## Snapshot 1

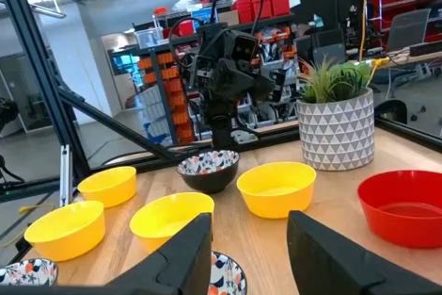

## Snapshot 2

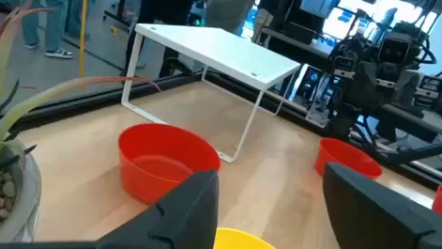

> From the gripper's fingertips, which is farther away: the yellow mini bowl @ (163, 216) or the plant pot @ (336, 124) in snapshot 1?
The plant pot.
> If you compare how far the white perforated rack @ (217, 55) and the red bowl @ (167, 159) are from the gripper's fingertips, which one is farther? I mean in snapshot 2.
The white perforated rack.
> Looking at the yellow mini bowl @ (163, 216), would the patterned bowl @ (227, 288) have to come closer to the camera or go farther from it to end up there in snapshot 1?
Farther.
